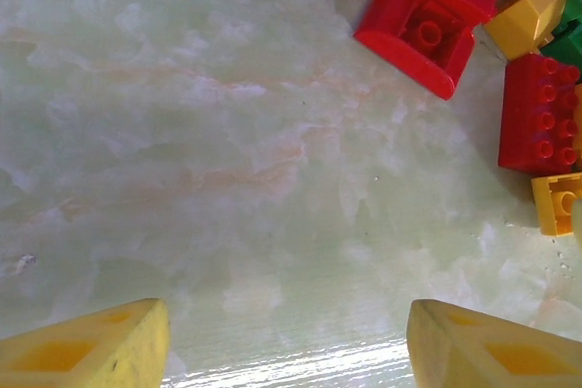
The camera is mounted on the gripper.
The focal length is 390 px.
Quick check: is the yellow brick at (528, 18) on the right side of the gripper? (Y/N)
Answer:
Y
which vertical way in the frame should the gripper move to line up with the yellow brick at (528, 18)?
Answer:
Up
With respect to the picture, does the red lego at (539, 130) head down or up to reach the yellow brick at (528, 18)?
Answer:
Up
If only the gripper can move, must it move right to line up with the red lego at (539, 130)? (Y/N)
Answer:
Y
